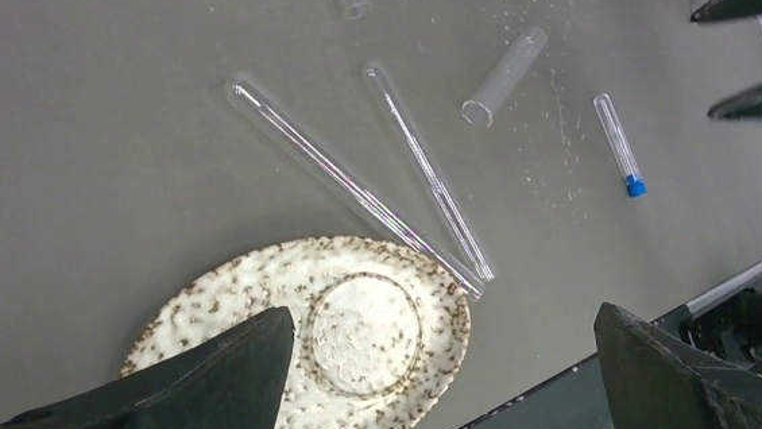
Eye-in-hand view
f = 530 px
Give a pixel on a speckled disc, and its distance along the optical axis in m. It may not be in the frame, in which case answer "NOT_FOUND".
(324, 359), 0.265 m
